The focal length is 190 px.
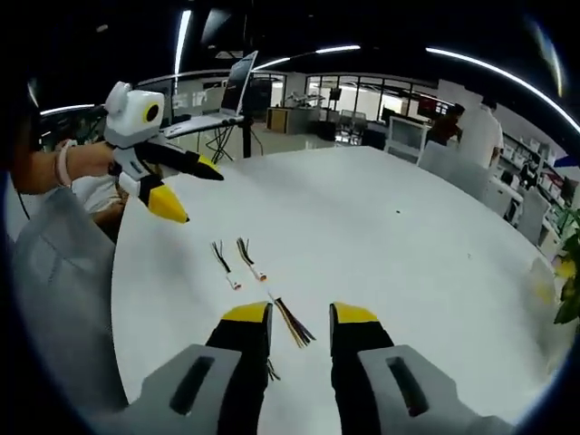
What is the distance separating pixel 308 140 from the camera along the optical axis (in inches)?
172.08

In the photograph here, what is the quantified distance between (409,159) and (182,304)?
2294 millimetres

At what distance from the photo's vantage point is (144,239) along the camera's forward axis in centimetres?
28.0

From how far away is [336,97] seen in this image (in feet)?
12.992

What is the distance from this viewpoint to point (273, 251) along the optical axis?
0.295m

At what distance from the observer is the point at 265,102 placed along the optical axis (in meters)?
5.381

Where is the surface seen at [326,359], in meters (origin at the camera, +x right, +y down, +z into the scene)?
(0.032, 0.146, 0.165)

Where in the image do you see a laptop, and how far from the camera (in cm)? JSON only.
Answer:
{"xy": [237, 86], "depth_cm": 55.2}

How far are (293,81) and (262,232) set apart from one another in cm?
687.8

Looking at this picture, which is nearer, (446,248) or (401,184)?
(446,248)

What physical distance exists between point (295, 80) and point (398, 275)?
7027mm

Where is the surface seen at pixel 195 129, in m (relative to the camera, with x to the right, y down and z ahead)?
(-0.320, -0.294, 0.495)

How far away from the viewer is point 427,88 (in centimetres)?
343.7

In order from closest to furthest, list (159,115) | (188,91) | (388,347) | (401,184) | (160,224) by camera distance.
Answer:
(388,347)
(159,115)
(160,224)
(401,184)
(188,91)

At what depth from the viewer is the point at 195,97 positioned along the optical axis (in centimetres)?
429.2

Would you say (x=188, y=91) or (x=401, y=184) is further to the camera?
(x=188, y=91)

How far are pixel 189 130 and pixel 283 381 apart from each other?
64.9 cm

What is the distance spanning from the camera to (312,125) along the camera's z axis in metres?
4.936
